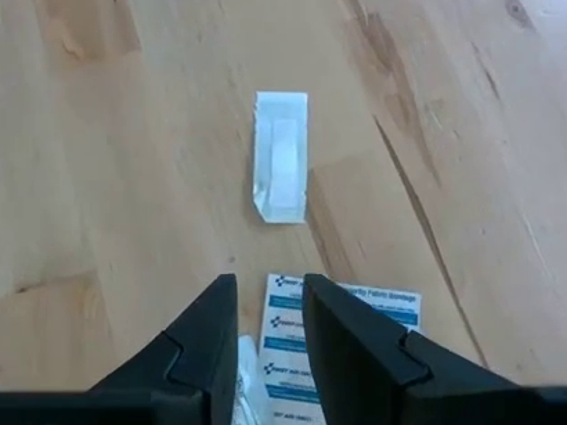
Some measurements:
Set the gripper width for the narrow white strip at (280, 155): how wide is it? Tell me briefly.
roughly 2.2 cm
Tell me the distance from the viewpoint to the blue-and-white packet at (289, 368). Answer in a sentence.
The blue-and-white packet at (289, 368) sits about 16.9 cm away.
